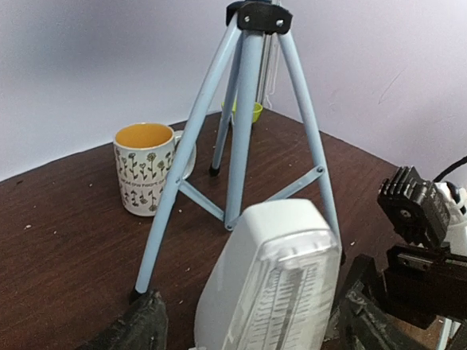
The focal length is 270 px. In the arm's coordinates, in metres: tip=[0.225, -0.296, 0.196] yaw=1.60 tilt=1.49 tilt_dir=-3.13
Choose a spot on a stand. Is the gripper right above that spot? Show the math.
Stand: pixel (253, 17)
Where the gripper would land: (243, 342)
Gap right in the picture ~ -0.013 m (measured in the arm's xy plane; from this camera angle, the point appears right of the landing spot)
Gap up in the picture ~ 0.187 m
Picture right, in the arm's axes = (cos(yaw), sin(yaw)) = (cos(1.60), sin(1.60)) = (-0.029, 1.000)
Picture up, in the arm's axes = (-sin(yaw), cos(yaw)) = (-1.000, -0.029)
Move = gap right * picture right + gap up * picture up = -0.013 * (-0.029, 1.000) + 0.187 * (-1.000, -0.029) = (-0.187, -0.018) m
Goal = tip + move = (0.225, -0.296) + (-0.187, -0.018) = (0.038, -0.314) m
Distance to move = sqrt((-0.187)**2 + (-0.018)**2) = 0.188 m
Lined up (within 0.02 m)? 0.188 >= 0.02, so no
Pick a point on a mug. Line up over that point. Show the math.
Mug: pixel (133, 150)
Where the gripper would land: (243, 342)
Gap right in the picture ~ -0.143 m
Gap up in the picture ~ 0.226 m
Picture right, in the arm's axes = (cos(yaw), sin(yaw)) = (cos(1.60), sin(1.60)) = (-0.029, 1.000)
Picture up, in the arm's axes = (-sin(yaw), cos(yaw)) = (-1.000, -0.029)
Move = gap right * picture right + gap up * picture up = -0.143 * (-0.029, 1.000) + 0.226 * (-1.000, -0.029) = (-0.222, -0.150) m
Goal = tip + move = (0.225, -0.296) + (-0.222, -0.150) = (0.003, -0.446) m
Distance to move = sqrt((-0.222)**2 + (-0.150)**2) = 0.268 m
Lined up already (within 0.02 m)? 0.268 >= 0.02, so no
